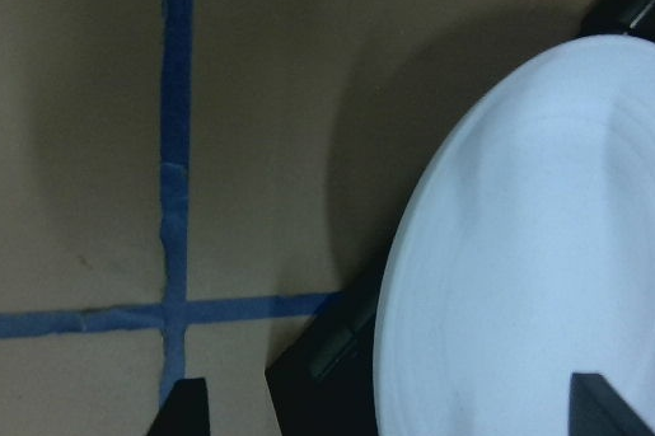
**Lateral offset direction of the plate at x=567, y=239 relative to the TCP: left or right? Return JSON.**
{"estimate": "right"}

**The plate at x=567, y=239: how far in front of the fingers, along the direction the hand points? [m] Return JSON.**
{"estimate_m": 0.084}

